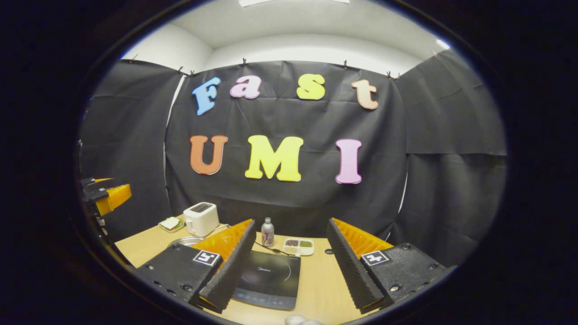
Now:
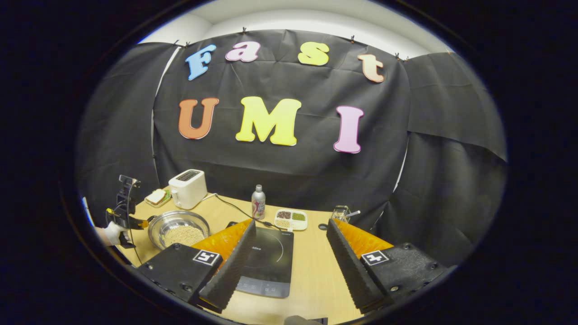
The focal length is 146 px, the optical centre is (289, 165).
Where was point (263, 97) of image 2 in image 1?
[268, 136]
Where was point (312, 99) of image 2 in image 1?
[313, 134]
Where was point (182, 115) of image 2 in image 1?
[193, 150]
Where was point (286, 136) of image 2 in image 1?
[291, 172]
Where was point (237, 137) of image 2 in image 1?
[246, 174]
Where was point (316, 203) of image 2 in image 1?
[323, 232]
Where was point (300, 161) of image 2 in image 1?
[305, 195]
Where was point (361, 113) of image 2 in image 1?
[359, 143]
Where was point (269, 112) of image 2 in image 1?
[274, 150]
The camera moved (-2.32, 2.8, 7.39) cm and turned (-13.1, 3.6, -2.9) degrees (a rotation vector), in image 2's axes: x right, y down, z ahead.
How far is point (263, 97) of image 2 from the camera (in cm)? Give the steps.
In image 1: (268, 136)
Lens distortion: too large to triangulate
Estimated depth ~ 78.9 cm
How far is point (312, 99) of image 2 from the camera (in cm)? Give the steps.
In image 1: (313, 134)
Lens distortion: too large to triangulate
Estimated depth ~ 78.4 cm
